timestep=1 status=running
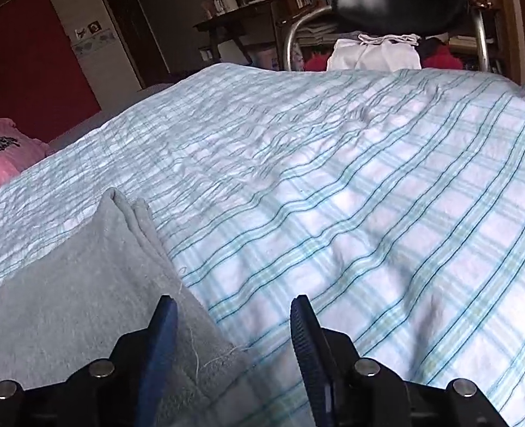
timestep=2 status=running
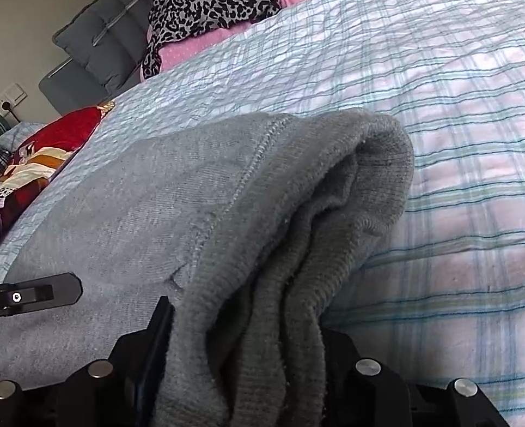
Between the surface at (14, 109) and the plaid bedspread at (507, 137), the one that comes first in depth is the plaid bedspread at (507, 137).
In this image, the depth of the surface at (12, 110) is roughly 1.10 m.
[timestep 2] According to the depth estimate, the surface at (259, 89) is 0.43 m from the camera.
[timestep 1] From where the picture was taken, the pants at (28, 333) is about 0.20 m away.
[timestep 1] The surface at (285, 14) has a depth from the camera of 2.29 m.
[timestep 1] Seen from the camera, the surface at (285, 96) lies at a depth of 0.49 m.
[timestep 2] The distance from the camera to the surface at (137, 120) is 0.65 m.
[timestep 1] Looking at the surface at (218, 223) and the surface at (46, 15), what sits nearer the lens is the surface at (218, 223).
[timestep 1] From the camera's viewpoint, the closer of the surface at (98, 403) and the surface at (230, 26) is the surface at (98, 403).
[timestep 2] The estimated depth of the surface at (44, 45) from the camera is 1.27 m.
